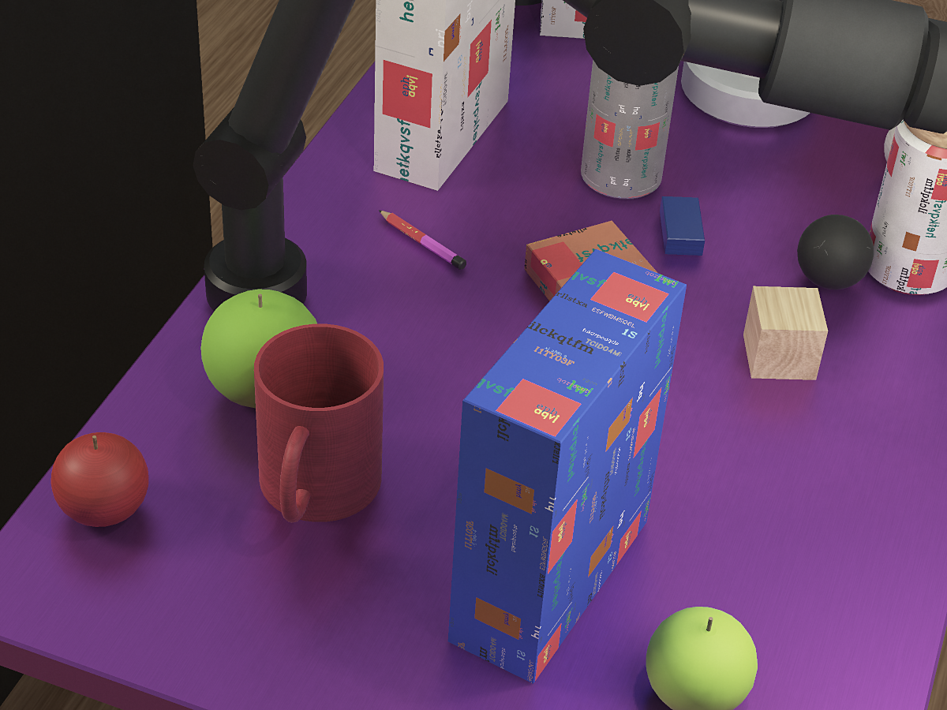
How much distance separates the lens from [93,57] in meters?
1.713

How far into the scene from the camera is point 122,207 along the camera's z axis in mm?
1863

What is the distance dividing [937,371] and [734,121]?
32.2cm

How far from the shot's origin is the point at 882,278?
1.336 m

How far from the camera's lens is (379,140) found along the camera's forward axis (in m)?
1.400

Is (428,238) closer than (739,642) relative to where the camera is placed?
No

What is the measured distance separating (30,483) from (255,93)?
2.671ft

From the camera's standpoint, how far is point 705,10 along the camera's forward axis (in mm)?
951

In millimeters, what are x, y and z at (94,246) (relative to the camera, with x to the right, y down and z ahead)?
(-393, -112, 1825)

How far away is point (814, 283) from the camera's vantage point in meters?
1.330

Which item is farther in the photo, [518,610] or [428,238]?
[428,238]

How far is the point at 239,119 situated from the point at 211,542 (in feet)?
0.925

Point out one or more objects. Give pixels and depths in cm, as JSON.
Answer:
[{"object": "box", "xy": [560, 461], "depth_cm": 92.6}, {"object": "block", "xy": [682, 226], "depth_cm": 136.4}]

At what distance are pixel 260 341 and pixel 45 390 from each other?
716 millimetres

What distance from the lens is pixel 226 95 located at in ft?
9.201

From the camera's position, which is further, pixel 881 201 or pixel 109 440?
pixel 881 201

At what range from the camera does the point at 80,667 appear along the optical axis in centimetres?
104.6

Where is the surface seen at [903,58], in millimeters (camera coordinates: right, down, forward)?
(229, -158, 936)
